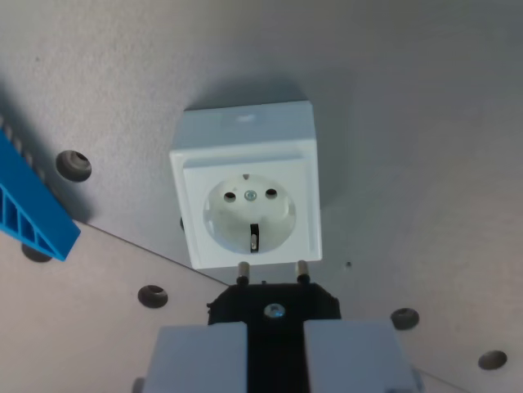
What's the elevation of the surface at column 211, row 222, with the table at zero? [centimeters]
4.6

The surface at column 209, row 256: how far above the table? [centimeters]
4.7

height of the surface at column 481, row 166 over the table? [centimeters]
0.0

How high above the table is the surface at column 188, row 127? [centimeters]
2.2

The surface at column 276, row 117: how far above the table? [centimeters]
1.9

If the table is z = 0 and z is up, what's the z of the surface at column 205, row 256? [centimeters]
4.7

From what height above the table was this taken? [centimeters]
23.0

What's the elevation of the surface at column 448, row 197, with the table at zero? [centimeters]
0.0

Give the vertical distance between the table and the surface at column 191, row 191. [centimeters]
4.7

